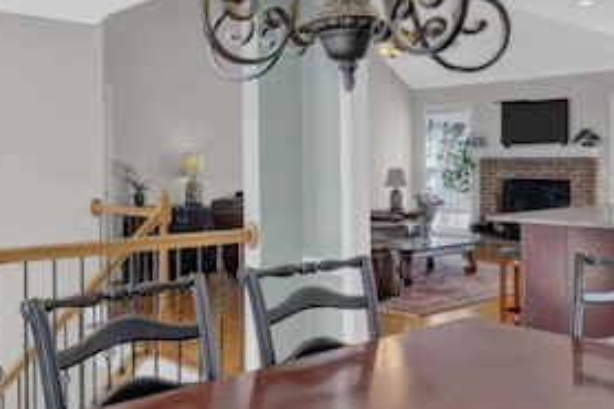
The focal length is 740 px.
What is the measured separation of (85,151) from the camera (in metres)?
5.42

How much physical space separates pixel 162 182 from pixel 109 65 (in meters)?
1.46

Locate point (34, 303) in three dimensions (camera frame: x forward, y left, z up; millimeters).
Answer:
(1654, 612, -222)

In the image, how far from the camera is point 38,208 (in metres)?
5.21

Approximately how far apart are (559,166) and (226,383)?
8.72 m

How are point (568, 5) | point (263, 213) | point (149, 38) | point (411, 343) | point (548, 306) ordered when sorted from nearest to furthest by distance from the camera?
point (411, 343) < point (263, 213) < point (548, 306) < point (568, 5) < point (149, 38)

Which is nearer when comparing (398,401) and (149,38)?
(398,401)

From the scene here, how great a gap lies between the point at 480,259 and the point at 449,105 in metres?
2.86

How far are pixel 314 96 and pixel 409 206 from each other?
7.81m

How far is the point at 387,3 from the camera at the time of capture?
1647mm

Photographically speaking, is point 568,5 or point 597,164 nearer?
point 568,5

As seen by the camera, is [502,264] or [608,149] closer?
[502,264]

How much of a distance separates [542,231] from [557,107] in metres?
5.30

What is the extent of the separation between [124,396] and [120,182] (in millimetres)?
6743

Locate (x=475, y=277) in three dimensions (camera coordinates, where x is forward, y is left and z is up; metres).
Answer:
(7.84, -1.79, -0.77)

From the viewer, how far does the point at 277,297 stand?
3756 mm

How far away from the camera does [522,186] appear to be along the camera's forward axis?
33.2 ft

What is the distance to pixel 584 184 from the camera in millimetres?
9456

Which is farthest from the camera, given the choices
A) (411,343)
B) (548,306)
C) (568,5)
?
(568,5)

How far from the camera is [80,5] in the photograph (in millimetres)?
4947

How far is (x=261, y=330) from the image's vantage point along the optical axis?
207cm

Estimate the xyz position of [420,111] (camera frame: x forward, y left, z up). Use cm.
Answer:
(1154, -178, 146)

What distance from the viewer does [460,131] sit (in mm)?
11035
